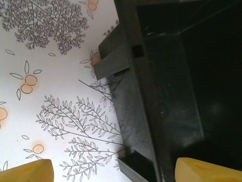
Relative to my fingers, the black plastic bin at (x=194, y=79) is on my right.
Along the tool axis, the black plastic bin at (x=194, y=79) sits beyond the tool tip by 11.6cm.
